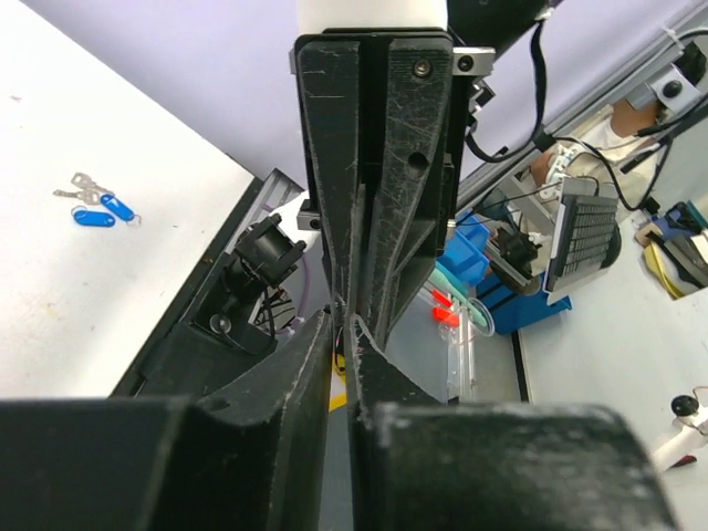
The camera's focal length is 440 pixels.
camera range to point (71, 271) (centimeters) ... 51.1
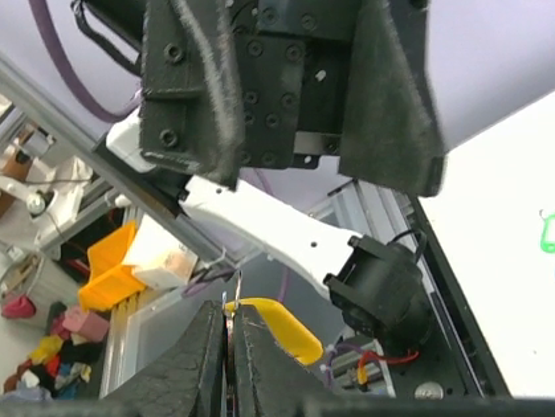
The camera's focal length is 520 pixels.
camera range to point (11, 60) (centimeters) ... 61.1
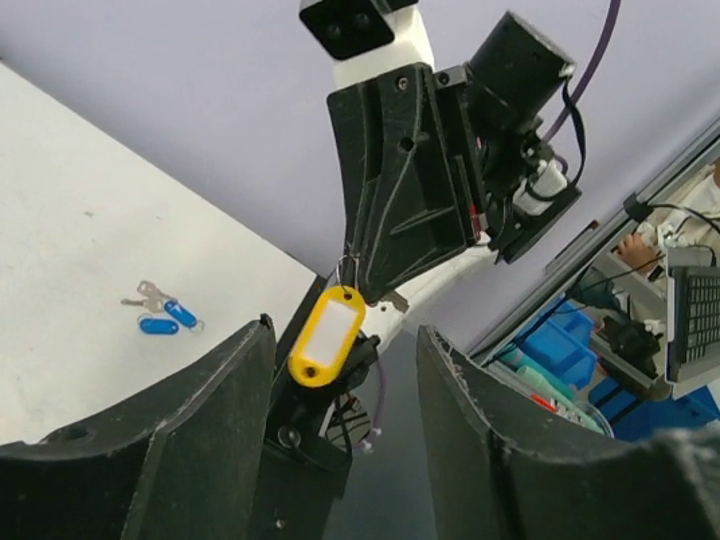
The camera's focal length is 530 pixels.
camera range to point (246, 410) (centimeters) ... 11.6
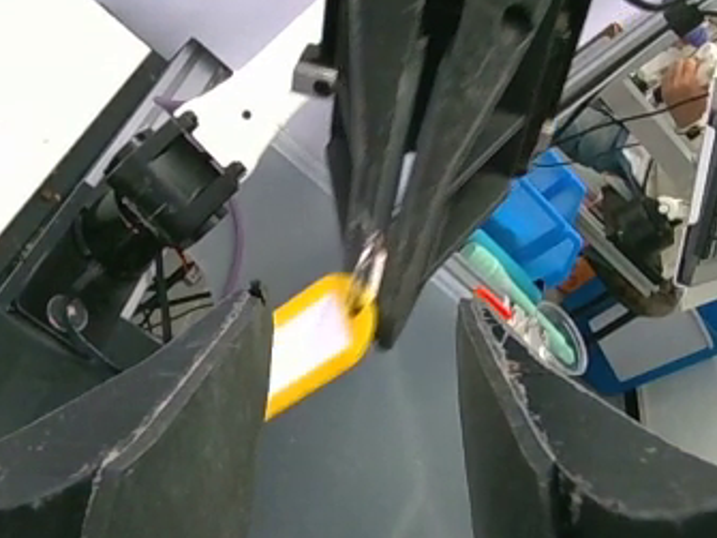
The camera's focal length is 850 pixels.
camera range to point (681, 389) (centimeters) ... 273.6
